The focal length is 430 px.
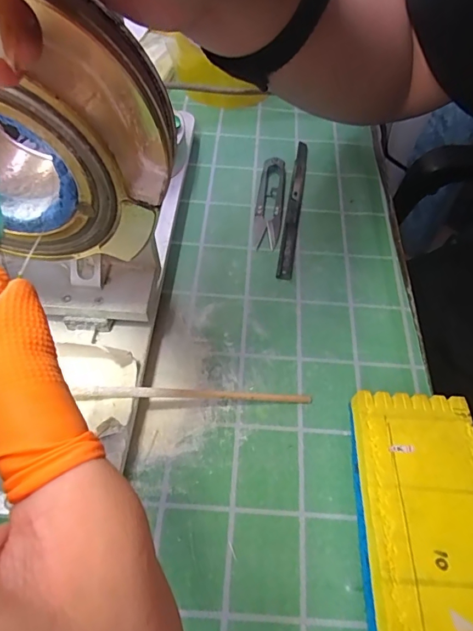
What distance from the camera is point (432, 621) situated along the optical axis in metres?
0.191

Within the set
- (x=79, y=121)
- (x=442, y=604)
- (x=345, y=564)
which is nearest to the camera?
(x=79, y=121)

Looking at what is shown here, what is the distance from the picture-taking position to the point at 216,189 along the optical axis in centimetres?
37.8

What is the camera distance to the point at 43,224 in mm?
188

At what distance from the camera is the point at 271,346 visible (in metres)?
0.296

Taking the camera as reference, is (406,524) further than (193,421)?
No

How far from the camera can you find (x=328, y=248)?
1.132 ft

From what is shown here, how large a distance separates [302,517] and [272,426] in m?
0.053

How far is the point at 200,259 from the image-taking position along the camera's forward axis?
1.106 ft

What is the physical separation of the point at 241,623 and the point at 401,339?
0.643ft

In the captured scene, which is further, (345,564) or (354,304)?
(354,304)

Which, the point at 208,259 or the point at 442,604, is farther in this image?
the point at 208,259

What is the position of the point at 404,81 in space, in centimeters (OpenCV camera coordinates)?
(12.3, -17.1, 30.8)

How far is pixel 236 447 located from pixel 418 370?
0.134m

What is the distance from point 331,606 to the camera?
217mm

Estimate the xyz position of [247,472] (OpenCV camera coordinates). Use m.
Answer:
(0.006, 0.091, 0.251)

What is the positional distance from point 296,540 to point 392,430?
0.079m

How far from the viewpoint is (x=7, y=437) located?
0.098 metres

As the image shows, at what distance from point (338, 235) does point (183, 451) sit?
0.687ft

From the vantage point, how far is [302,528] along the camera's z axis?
0.235m

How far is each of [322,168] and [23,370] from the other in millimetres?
353

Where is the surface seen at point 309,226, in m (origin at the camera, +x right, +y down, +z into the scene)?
(0.062, -0.074, 0.358)

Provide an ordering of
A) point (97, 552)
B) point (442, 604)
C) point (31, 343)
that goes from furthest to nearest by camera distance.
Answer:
point (442, 604) > point (31, 343) > point (97, 552)
